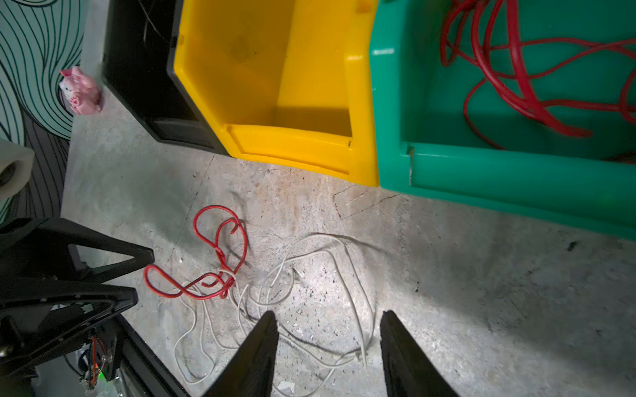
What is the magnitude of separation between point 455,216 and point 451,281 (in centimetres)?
3.5

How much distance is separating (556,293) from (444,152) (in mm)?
89

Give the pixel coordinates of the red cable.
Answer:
[220, 255]

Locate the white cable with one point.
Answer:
(323,236)

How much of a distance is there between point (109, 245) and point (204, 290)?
0.091 metres

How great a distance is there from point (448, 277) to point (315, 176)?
108 millimetres

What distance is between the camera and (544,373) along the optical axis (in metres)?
0.109

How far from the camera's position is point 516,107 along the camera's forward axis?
0.366 ft

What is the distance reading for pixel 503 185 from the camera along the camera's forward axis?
8.7 cm

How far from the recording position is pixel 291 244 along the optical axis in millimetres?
184

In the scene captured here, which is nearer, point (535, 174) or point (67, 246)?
point (535, 174)

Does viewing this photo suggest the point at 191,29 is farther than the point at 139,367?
No

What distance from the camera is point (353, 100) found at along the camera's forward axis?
0.294ft

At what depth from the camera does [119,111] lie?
353mm

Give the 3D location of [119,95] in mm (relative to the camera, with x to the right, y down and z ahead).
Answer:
(-183, -82, 196)

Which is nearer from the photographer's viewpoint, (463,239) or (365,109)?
(365,109)

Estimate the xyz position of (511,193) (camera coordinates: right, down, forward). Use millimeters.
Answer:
(72, -1, 88)

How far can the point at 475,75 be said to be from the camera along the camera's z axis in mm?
123

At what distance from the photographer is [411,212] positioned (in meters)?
0.141
